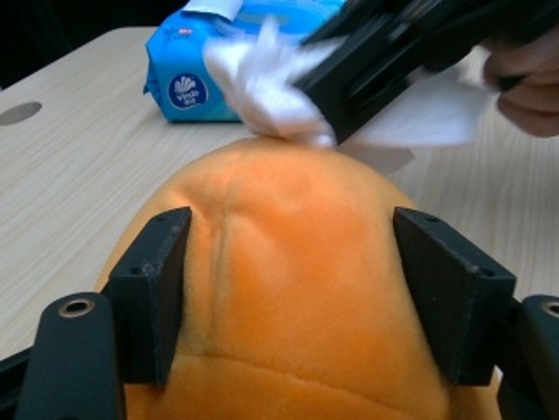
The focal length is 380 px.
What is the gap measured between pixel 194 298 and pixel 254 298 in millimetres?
13

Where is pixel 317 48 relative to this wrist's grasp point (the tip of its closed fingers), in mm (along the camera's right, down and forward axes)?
(8, -57, 2)

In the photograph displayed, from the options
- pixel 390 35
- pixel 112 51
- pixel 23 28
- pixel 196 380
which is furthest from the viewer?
pixel 23 28

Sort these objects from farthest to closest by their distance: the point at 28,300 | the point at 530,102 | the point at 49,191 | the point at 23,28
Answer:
the point at 23,28 → the point at 49,191 → the point at 28,300 → the point at 530,102

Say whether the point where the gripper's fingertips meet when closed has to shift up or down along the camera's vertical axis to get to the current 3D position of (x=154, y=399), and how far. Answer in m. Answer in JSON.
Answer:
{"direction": "down", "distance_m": 0.029}

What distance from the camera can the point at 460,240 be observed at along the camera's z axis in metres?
0.081

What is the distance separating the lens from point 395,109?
0.116m

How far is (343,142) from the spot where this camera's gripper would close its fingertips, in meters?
0.032

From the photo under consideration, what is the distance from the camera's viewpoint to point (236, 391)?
0.070 meters

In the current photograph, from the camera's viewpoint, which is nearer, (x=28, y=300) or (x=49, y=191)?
(x=28, y=300)

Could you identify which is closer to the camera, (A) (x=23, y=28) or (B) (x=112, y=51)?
(B) (x=112, y=51)

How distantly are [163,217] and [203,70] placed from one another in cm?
22.6

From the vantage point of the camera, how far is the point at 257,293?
76mm

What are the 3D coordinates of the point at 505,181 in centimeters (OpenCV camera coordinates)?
(13.4, -1.7, 23.1)

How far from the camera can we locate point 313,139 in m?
0.111

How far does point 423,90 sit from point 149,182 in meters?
0.207

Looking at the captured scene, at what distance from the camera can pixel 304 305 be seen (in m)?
0.075

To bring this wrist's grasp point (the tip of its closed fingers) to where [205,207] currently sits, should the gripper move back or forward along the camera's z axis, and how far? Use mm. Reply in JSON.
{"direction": "back", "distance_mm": 25}

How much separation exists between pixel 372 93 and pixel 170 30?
0.243 metres

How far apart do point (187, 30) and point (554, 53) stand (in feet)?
0.817

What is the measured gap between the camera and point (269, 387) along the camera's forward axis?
69 mm

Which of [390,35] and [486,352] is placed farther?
[390,35]

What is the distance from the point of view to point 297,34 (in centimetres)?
28.7

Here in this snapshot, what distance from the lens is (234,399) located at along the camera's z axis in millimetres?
70

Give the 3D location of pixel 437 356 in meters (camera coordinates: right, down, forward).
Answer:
(0.032, 0.030, 0.078)

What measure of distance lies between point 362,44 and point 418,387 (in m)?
0.084

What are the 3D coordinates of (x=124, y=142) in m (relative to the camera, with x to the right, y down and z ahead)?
(-0.132, -0.057, 0.317)
